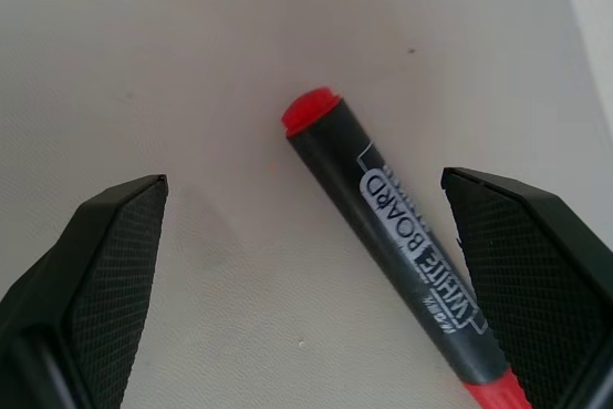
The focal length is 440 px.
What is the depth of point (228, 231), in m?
0.113
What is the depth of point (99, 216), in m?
0.071
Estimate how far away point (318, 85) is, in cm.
12.6
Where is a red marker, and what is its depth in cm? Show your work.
Position in the image: (394, 217)
Endpoints: (387, 276), (437, 242)
Apparent span = √((437 - 387)² + (276 - 242)²) = 60 px
True span ≈ 1.7 cm
Distance = focal length × true span / apparent span = 440 × 1.7 / 60 = 12.5 cm
